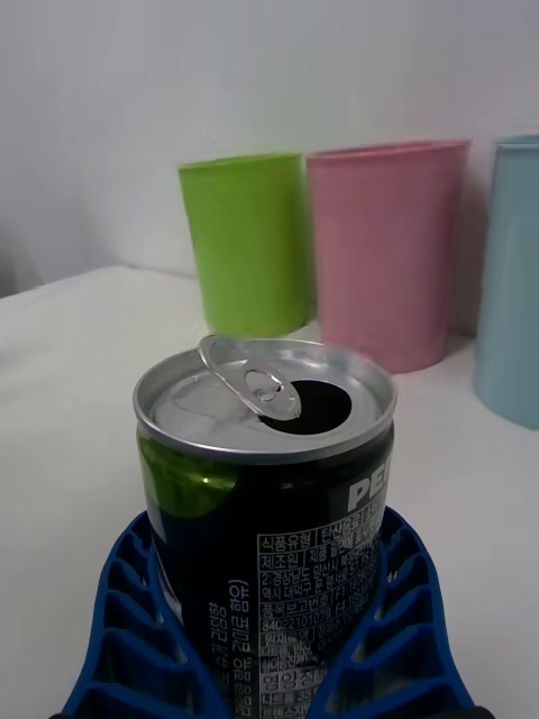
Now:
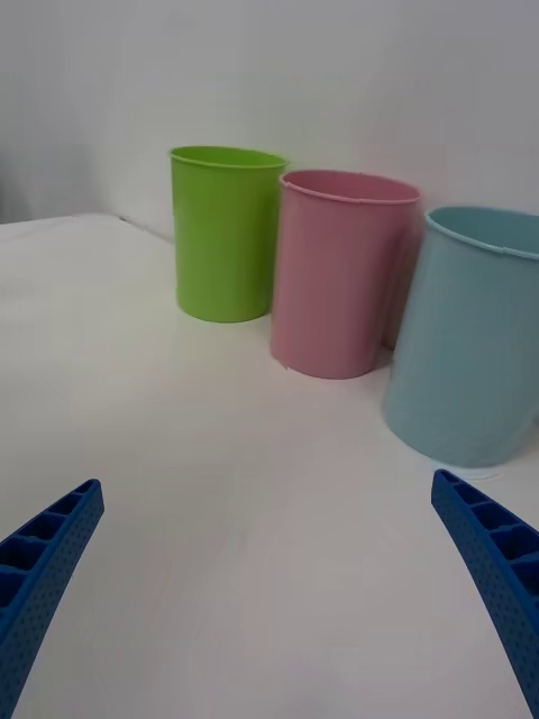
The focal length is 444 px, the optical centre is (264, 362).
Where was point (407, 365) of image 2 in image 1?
[504, 331]
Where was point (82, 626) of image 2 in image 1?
out of view
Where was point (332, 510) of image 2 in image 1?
[466, 522]
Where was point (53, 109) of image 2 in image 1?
[49, 174]
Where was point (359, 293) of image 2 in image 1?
[422, 265]
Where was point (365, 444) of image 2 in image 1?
[472, 436]
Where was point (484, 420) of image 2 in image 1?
out of view
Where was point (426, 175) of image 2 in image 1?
[465, 124]
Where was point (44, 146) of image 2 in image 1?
[46, 213]
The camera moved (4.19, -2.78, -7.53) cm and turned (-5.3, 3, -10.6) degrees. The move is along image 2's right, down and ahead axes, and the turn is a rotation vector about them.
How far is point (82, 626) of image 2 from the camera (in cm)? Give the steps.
In image 1: out of view, so can't triangulate
Estimated depth: about 29.2 cm
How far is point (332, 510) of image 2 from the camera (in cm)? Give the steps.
In image 1: (466, 522)
Lens distortion: small
Without the rotation = (466, 522) rotated by (5.3, -3, 10.6) degrees = (406, 505)
Disparity in x = 406 - 332 = 74 px
Pixels from centre = 406 - 264 = 142 px
Depth = (focal length * move right - pixels from centre * move ahead) / disparity = (444 * 4.19 - 142 * (-7.53)) / 74 = (1860.36 - (-1069.26)) / 74 = 2929.62 / 74 = 39.6 cm
